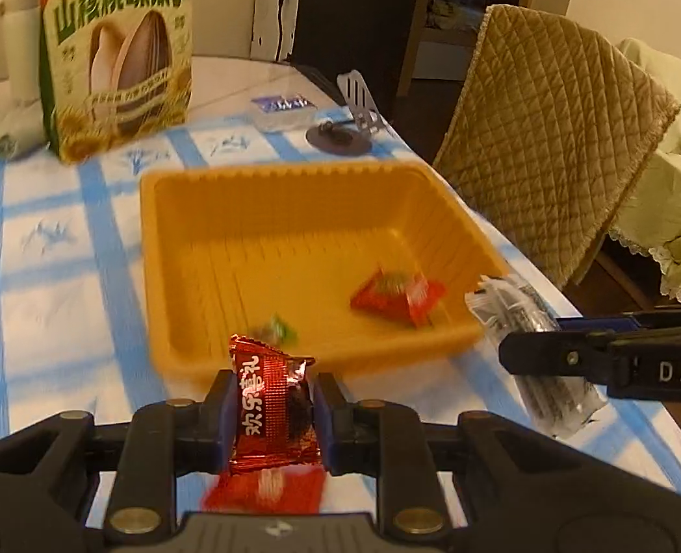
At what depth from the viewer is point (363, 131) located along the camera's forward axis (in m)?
0.575

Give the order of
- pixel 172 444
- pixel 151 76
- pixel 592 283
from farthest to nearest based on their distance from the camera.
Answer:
1. pixel 592 283
2. pixel 151 76
3. pixel 172 444

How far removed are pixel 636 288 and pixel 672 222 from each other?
0.342m

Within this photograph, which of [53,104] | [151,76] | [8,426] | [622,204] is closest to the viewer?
[8,426]

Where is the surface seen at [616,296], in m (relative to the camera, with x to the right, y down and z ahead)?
(1.155, 0.090, 1.777)

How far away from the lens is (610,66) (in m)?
0.701

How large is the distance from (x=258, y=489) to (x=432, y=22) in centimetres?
341.3

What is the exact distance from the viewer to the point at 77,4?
37.2 cm

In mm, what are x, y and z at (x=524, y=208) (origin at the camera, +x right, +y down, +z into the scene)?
(373, -134, 920)

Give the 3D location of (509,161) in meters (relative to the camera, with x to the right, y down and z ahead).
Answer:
(0.347, -0.229, 0.925)

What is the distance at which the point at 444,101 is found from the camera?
3061mm

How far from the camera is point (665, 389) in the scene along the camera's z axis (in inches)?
5.16

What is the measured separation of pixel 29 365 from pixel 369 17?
98.3 centimetres

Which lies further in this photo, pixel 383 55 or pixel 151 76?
pixel 383 55

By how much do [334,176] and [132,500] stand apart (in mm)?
403

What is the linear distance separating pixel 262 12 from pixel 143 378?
1.071m

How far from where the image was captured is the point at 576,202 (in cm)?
82.1

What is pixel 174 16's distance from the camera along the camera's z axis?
18.86 inches

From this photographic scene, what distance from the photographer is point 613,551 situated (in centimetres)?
5.1

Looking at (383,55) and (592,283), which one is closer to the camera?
(383,55)

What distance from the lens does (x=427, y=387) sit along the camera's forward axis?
0.358 meters

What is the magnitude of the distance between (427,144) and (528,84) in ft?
5.665

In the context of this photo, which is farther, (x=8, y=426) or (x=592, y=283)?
(x=592, y=283)
